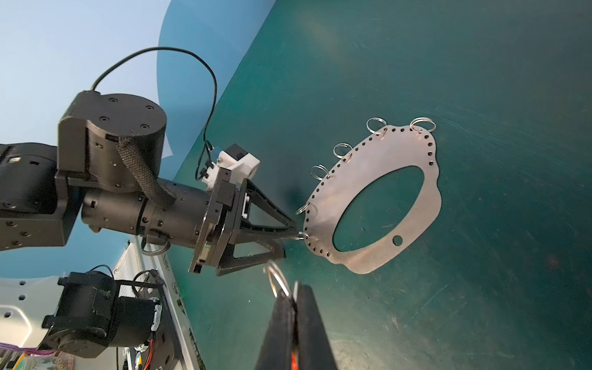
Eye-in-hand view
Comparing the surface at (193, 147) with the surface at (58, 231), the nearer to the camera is the surface at (58, 231).
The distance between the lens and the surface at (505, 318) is 18.4 centimeters.
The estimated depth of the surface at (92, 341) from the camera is 34.9 centimeters.
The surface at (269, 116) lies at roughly 46.7 centimeters from the camera.
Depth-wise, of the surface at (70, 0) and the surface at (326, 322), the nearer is the surface at (326, 322).
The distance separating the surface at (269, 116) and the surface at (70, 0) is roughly 46.3 centimeters.
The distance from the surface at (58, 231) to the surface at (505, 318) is 33.5 centimeters.
